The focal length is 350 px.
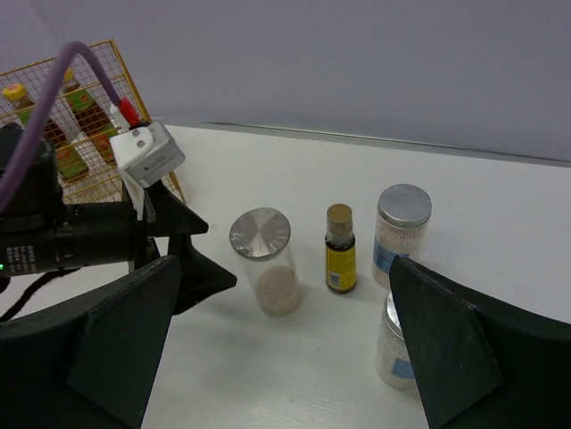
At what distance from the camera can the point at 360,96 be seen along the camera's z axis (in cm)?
65.9

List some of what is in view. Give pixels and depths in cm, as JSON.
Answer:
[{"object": "small yellow-labelled bottle", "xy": [340, 255], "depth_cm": 41.8}]

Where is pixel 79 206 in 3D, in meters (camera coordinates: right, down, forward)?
(-0.174, -0.005, 0.300)

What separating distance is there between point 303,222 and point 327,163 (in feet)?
0.48

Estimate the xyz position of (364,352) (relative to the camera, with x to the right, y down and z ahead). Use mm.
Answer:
(101, 171, 430)

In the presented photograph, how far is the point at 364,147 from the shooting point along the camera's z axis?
0.68 meters

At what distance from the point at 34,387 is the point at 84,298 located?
3.3 cm

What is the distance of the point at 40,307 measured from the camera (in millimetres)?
544

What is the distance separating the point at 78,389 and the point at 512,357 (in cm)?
9.2

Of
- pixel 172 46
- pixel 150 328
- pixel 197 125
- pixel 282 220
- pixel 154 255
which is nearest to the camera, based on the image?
pixel 150 328

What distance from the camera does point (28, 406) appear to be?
66 millimetres

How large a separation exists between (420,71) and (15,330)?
2.100 feet

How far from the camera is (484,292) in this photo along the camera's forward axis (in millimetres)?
458

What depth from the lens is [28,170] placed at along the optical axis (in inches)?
9.09

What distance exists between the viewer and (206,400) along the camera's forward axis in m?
0.42

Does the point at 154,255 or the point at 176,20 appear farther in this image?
the point at 176,20

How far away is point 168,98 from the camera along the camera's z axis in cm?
84.0

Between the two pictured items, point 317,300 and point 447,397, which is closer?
point 447,397
